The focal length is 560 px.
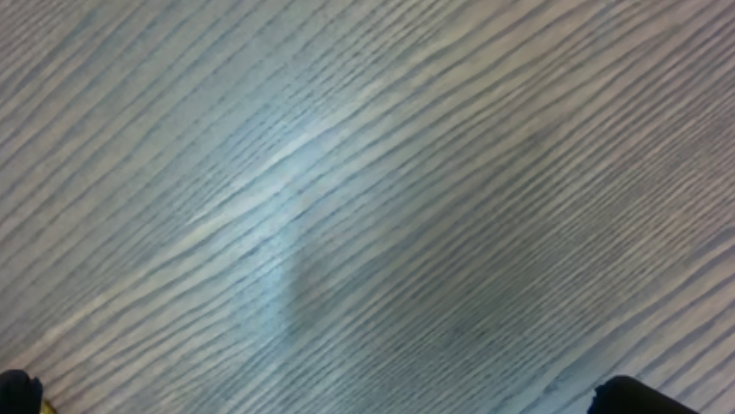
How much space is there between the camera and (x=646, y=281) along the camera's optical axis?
27.5 cm

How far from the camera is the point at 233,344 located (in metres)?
0.274

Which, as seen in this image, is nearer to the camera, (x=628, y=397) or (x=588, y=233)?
(x=628, y=397)

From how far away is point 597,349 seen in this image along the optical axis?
274mm

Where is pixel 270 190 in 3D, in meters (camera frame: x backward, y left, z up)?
(-0.274, 0.048, 0.008)

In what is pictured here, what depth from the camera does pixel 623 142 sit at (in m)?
0.275

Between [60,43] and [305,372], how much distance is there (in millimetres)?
210

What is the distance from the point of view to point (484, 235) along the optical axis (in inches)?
10.81

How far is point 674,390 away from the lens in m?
0.275

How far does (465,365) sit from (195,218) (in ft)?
0.498

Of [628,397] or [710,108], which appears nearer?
[628,397]

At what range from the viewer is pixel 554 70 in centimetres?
27.6

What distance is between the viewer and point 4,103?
0.274 meters

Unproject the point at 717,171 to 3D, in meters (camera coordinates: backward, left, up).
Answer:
(-0.276, -0.168, 0.017)

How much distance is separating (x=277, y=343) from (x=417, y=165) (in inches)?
4.41

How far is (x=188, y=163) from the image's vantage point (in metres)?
0.274

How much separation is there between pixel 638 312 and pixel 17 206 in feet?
1.033

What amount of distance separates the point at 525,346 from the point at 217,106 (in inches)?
7.57

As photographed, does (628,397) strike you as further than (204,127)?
No

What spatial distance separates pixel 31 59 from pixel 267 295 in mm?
173

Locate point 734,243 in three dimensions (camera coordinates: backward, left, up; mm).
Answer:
(-275, -175, -18)
